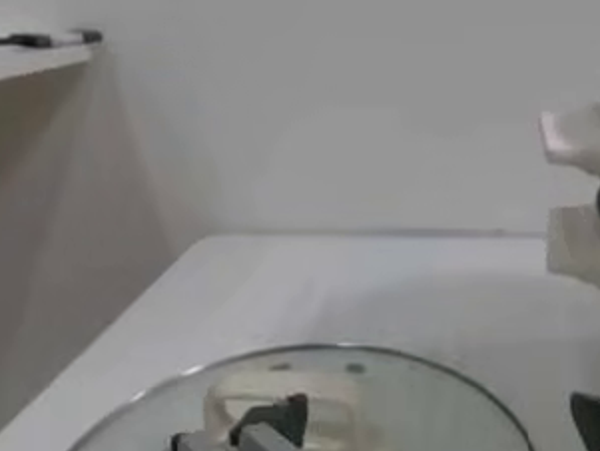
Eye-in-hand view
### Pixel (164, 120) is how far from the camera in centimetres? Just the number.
75.8

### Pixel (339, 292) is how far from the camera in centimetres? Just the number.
61.0

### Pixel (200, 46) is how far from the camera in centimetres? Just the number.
71.6

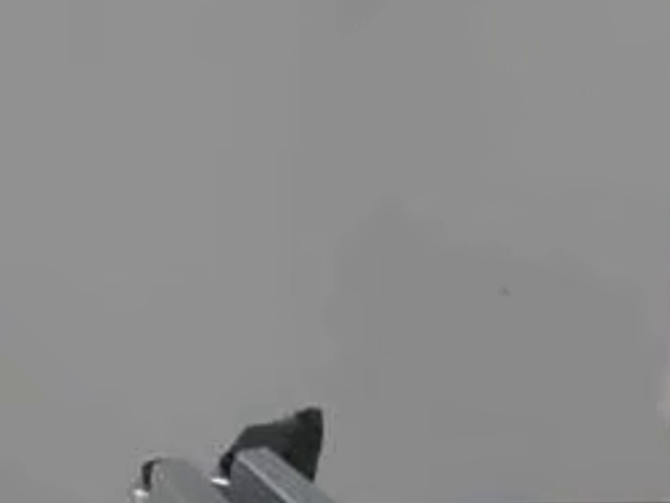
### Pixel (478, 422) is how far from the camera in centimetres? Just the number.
60.9

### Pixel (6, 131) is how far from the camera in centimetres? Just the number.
65.7

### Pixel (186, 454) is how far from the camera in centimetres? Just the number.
65.1

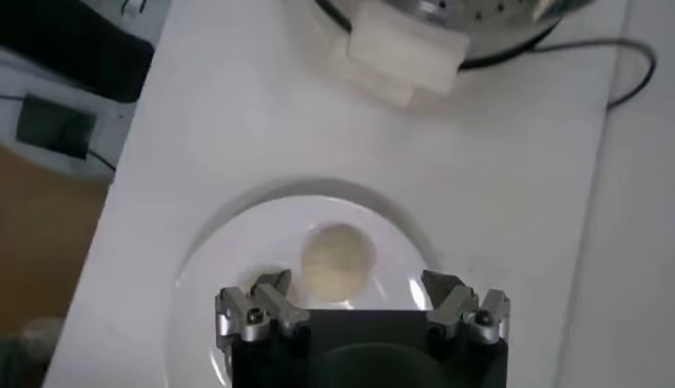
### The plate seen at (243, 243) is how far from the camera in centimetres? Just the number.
38.9

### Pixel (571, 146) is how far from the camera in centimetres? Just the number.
47.7

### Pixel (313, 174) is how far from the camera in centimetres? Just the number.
42.3

